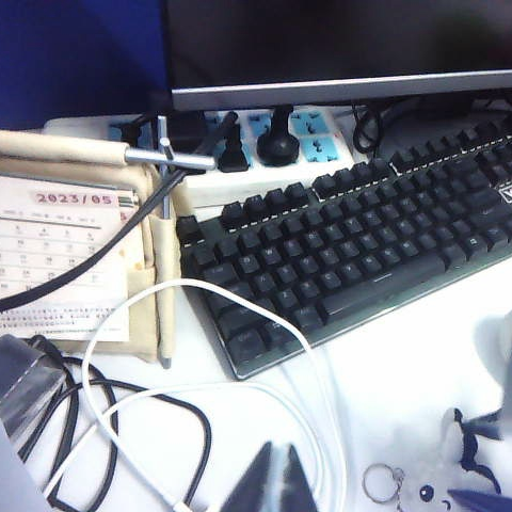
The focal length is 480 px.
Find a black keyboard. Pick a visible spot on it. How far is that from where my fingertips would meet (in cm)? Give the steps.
Where the fingertips would meet: at (278, 451), depth ≈ 9.5 cm
Black keyboard: at (332, 253), depth ≈ 38.9 cm
Forward = object depth - fingertip depth = 38.9 - 9.5 = 29.4 cm
Right of the fingertips ≈ 1.4 cm
Down from the fingertips ≈ -4.1 cm
Distance = √(forward² + right² + down²) = √(29.4² + 1.4² + (-4.1)²) = 29.7 cm
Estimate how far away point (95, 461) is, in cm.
31.1
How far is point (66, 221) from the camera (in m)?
0.283
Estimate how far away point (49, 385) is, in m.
0.308
